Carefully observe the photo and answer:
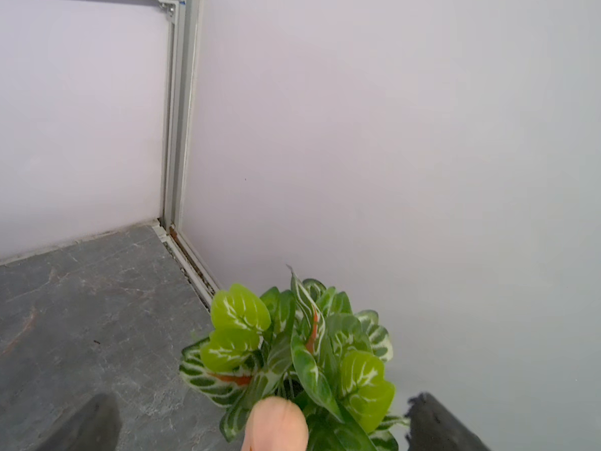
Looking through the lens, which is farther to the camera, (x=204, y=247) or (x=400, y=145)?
(x=204, y=247)

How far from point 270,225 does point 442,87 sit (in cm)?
28.4

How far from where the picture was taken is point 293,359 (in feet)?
0.617

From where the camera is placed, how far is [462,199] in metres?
0.309

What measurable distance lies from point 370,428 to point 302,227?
0.292m

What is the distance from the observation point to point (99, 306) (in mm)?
489

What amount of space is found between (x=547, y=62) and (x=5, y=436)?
598mm

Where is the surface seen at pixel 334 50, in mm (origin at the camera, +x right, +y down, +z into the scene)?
(32, -167, 353)

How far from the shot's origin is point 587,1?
23.2 cm

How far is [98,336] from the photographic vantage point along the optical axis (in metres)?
0.460

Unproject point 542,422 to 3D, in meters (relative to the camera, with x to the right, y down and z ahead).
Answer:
(0.199, 0.153, 0.312)

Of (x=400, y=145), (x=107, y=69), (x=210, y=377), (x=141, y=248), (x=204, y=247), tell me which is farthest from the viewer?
(x=204, y=247)

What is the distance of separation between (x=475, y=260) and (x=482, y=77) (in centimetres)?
14.0

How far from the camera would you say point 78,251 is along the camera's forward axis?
0.545 meters

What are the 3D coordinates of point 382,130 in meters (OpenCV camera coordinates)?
(0.077, -0.086, 0.341)

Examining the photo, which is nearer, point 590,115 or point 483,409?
point 590,115

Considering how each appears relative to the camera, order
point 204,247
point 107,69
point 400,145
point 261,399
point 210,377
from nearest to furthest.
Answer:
point 261,399
point 210,377
point 400,145
point 107,69
point 204,247

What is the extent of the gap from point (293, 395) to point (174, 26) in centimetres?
47.7

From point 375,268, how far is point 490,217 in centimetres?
12.7

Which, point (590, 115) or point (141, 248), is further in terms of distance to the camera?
point (141, 248)

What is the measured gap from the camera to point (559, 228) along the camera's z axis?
0.887 ft

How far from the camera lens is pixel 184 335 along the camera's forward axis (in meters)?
0.508

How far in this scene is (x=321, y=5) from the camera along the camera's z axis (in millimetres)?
349
